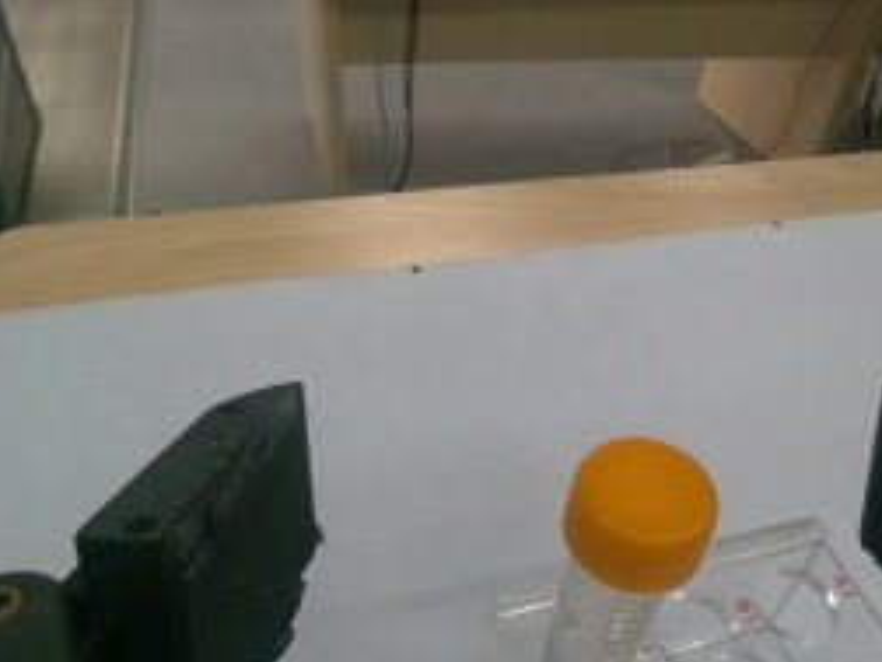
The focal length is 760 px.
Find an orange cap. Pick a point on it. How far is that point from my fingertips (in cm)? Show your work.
Where the fingertips would meet: at (577, 430), depth ≈ 11.2 cm
Orange cap: at (642, 495), depth ≈ 10.6 cm
Ahead = object depth - fingertip depth = 10.6 - 11.2 = -0.6 cm
Right of the fingertips ≈ 0.8 cm
Down from the fingertips ≈ 0.9 cm
Total distance = √(ahead² + right² + down²) = √((-0.6)² + 0.8² + 0.9²) = 1.3 cm
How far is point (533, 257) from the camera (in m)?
0.363
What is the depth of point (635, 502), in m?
0.105
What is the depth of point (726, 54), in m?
1.589
